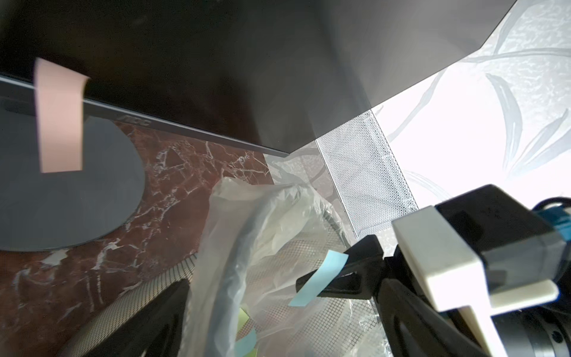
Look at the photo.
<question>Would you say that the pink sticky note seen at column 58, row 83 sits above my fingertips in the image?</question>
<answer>Yep.</answer>
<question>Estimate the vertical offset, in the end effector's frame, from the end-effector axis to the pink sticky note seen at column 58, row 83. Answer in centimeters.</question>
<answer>The gripper's vertical error to the pink sticky note seen at column 58, row 83, expressed in its own frame, is 8.1 cm up.</answer>
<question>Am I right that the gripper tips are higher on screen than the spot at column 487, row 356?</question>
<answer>Yep.</answer>
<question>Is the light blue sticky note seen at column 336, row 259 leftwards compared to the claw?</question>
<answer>Nope.</answer>
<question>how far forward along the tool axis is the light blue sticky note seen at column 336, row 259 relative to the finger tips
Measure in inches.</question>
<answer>About 2.1 in, forward only.</answer>
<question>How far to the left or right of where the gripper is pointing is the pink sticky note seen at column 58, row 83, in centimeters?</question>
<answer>13.5 cm to the left or so.</answer>
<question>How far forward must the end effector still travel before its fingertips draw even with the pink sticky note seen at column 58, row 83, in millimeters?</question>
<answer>About 68 mm.</answer>
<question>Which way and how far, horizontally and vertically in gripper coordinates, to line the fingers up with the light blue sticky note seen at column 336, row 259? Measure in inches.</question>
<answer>Go 1.6 in to the right and 1.6 in down.</answer>
